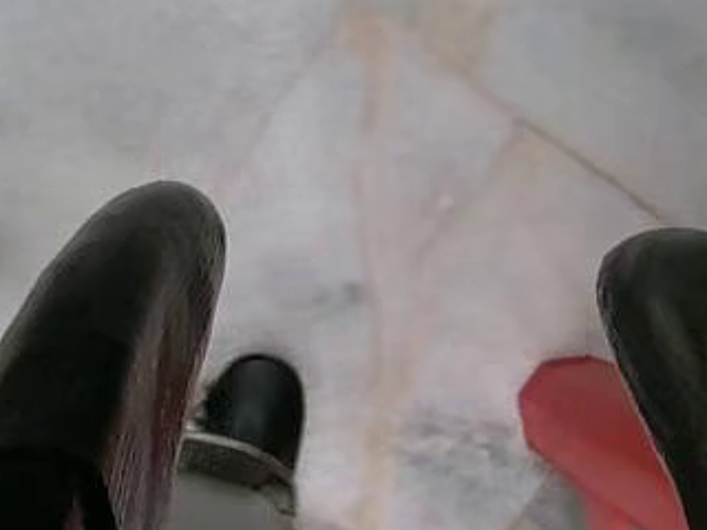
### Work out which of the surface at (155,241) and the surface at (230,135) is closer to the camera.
the surface at (155,241)

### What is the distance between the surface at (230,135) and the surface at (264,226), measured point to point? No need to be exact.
7 cm

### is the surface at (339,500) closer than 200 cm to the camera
yes

